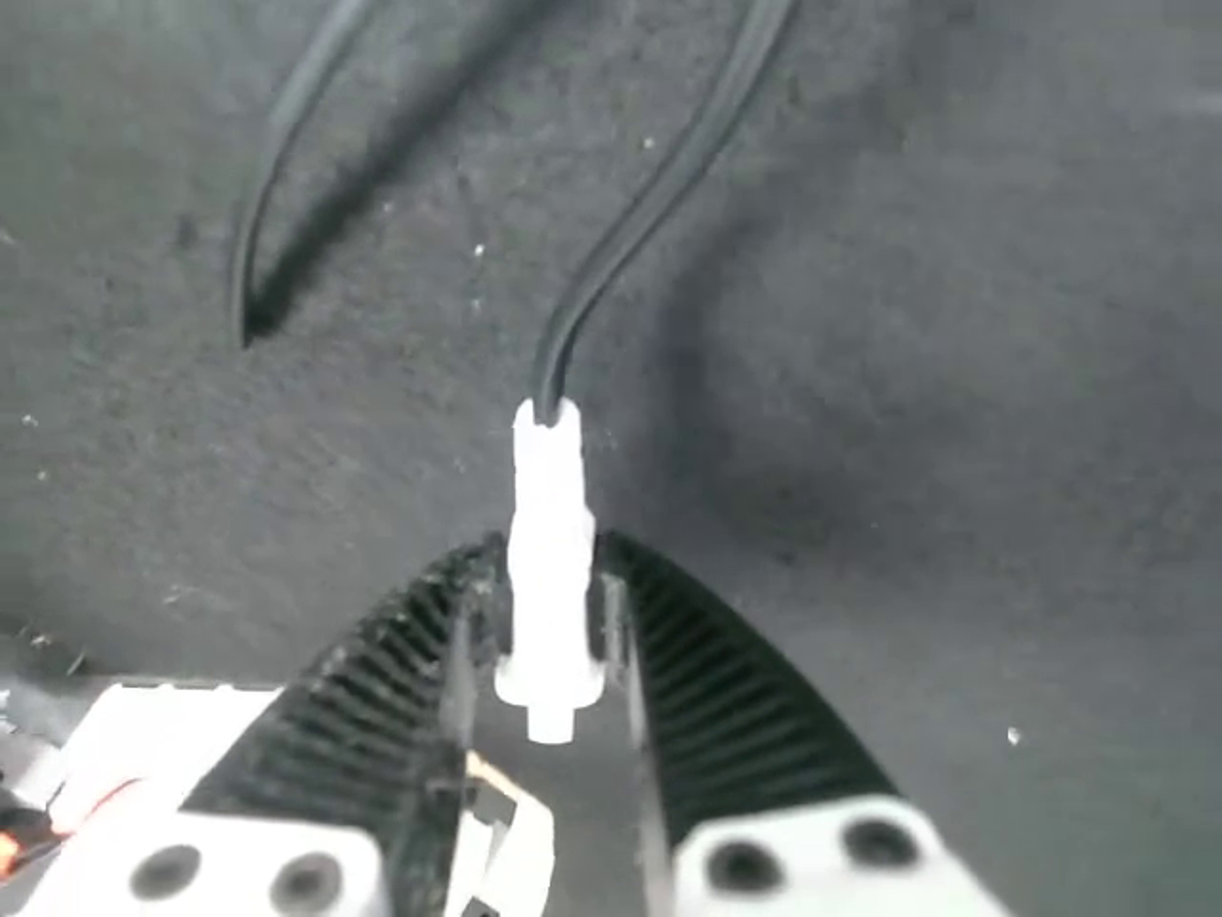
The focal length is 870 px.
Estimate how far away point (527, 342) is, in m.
0.124
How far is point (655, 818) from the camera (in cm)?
8.5
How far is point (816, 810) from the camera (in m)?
0.080
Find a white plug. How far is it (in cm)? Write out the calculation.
Location: (548, 677)
Opposite edges: (545, 741), (570, 402)
Apparent size = √((570 - 545)² + (741 - 402)²) = 340 px
Physical size ≈ 5.1 cm
Depth = focal length × physical size / apparent size = 870 × 5.1 / 340 = 13.1 cm
